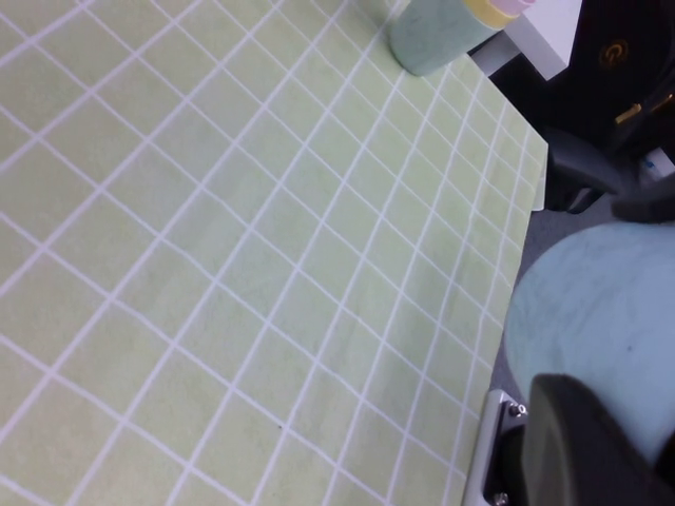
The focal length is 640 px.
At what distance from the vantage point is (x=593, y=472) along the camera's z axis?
79 mm

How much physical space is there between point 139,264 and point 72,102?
0.09 m

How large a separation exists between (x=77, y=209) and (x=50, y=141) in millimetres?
38

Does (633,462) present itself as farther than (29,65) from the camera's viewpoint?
No

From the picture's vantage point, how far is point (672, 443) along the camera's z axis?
8.8 cm

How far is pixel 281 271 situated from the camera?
14.81 inches

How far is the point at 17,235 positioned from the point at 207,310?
0.10 m

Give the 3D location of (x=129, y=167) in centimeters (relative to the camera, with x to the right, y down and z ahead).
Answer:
(-10.5, -4.9, 33.5)

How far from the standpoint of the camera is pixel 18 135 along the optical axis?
0.31 meters

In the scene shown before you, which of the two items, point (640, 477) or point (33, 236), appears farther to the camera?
point (33, 236)

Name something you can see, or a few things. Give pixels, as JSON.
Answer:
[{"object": "yellow band", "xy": [492, 12]}]

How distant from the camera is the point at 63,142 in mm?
319

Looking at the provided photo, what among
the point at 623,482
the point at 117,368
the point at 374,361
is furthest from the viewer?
the point at 374,361

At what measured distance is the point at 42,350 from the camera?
27.3cm

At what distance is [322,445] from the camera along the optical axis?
0.36 meters

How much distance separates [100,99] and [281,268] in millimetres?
134

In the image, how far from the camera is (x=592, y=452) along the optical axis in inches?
3.31

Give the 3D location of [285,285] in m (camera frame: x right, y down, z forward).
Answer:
(-0.026, 0.015, 0.375)
